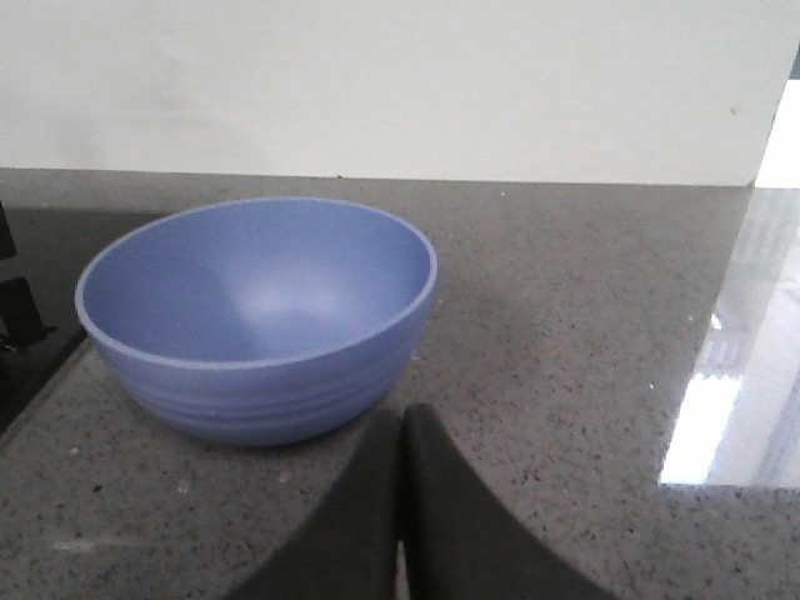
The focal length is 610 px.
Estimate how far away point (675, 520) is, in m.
0.242
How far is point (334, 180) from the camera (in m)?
0.552
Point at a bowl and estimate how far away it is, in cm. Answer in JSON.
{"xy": [256, 319], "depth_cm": 32.2}
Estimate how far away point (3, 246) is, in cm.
38.2
